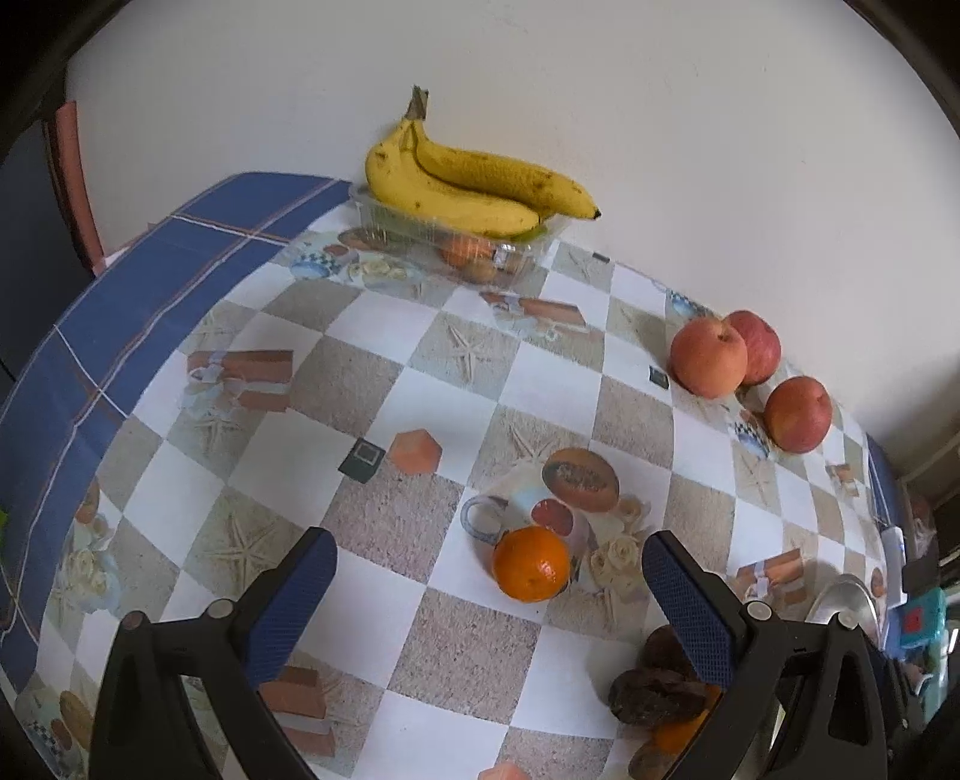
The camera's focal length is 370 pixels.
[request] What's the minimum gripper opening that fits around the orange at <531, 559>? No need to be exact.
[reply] ~4 centimetres
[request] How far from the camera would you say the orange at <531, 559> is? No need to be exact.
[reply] ~16 centimetres
